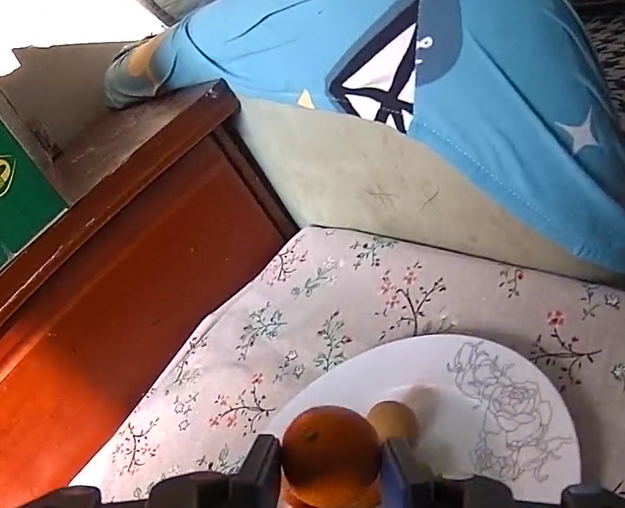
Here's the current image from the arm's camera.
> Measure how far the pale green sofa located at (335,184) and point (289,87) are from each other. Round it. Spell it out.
Nine centimetres.
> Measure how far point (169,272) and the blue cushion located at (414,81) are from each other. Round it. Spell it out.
Twenty-eight centimetres.
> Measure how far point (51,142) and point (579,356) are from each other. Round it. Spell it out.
Seventy-two centimetres.
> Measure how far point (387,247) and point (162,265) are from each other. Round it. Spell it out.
Nineteen centimetres.
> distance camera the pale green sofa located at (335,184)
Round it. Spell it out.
Forty-six centimetres.
